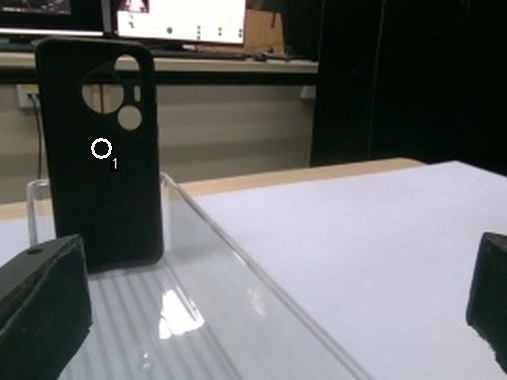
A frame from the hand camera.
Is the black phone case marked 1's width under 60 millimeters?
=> no
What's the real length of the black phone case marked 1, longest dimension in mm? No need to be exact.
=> roughly 164 millimeters
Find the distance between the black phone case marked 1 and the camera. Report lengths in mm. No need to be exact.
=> roughly 292 millimeters
